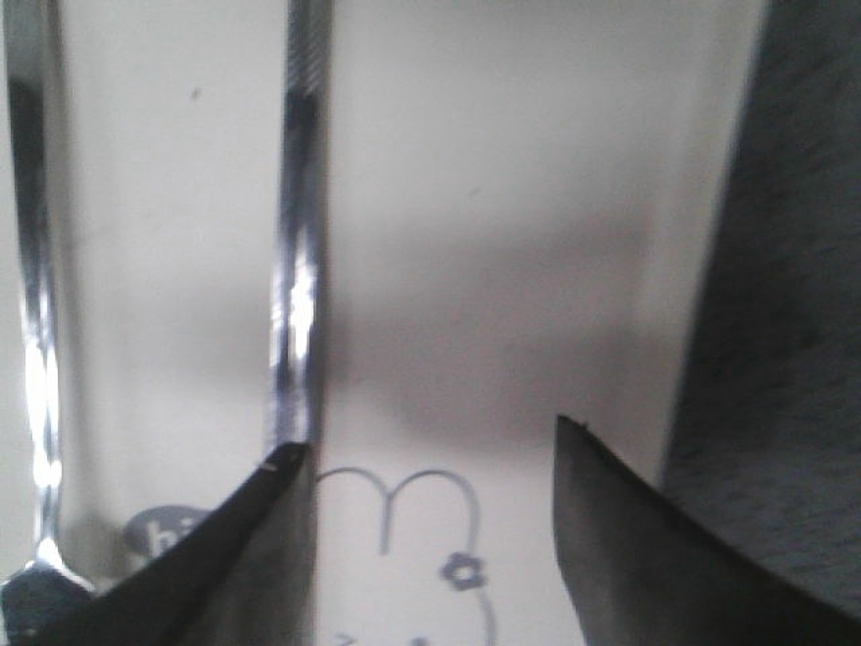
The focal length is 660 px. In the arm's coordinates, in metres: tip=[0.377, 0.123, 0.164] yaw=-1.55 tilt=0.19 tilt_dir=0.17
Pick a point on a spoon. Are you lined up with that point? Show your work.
Spoon: at (43, 591)
Going straight down, the gripper lands at: (446, 408)
Error right in the image ≈ -0.094 m
Error up in the image ≈ -0.037 m
Image right, in the arm's axes = (cos(yaw), sin(yaw)) = (cos(-1.55), sin(-1.55)) = (0.021, -1.000)
Image up, in the arm's axes = (-sin(yaw), cos(yaw)) = (1.000, 0.021)
Move = error right × image right + error up × image up = -0.094 × (0.021, -1.000) + (-0.037) × (1.000, 0.021) = (-0.039, 0.093) m
Target = tip + move = (0.377, 0.123) + (-0.039, 0.093) = (0.338, 0.216) m
Length of the move = √((-0.039)² + 0.093²) = 0.101 m
Lined up (within 0.02 m)? 0.101 ≥ 0.02, so no
